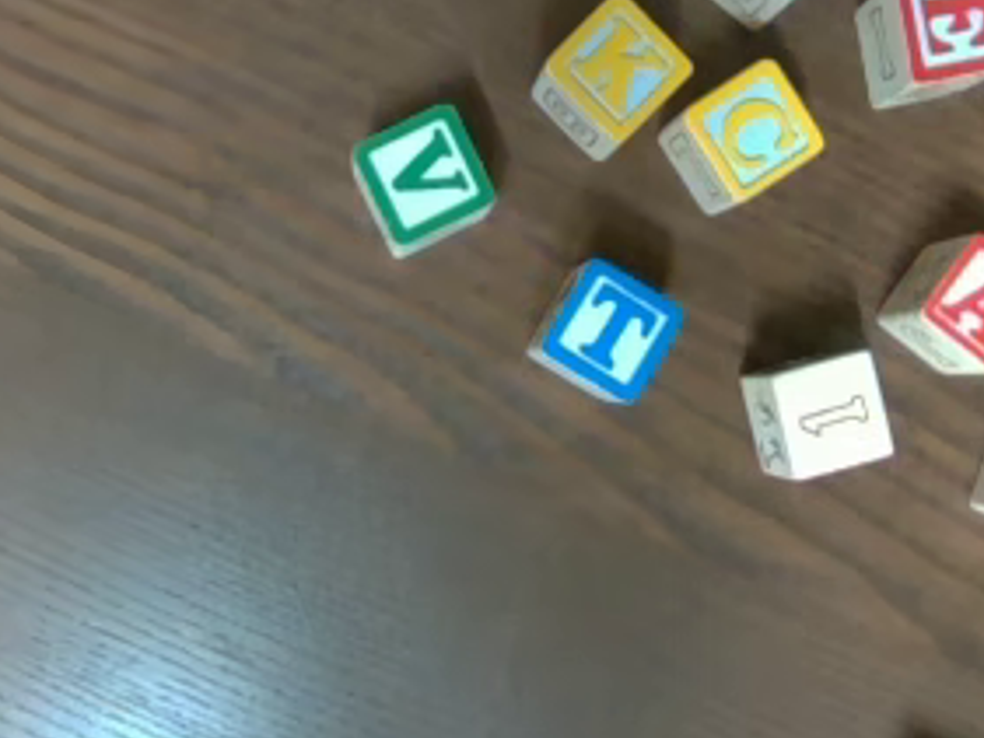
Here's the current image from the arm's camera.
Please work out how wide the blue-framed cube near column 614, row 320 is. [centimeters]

roughly 3.2 cm

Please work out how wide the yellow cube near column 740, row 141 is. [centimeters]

roughly 3.6 cm

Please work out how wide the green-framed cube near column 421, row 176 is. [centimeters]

roughly 3.3 cm

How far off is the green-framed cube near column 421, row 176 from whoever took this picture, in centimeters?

roughly 30.5 cm

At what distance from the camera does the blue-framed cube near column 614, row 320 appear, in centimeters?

roughly 30.8 cm

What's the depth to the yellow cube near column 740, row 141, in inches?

roughly 12.1 in

